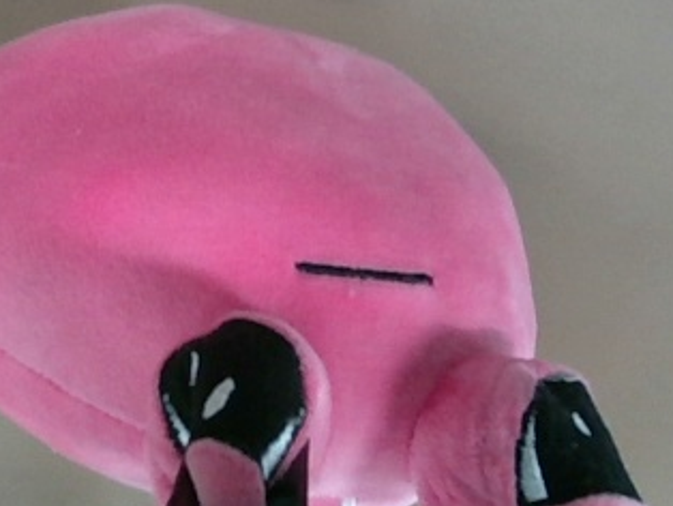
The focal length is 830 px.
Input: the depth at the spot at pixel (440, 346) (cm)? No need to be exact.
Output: 19 centimetres, roughly.
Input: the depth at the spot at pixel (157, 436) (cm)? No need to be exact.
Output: 15 centimetres, roughly.
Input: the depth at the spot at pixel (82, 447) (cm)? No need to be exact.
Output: 18 centimetres, roughly.
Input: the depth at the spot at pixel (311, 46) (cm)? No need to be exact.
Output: 21 centimetres, roughly.
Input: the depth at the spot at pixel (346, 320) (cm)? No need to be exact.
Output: 18 centimetres, roughly.
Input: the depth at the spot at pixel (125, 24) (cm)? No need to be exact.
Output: 20 centimetres, roughly.
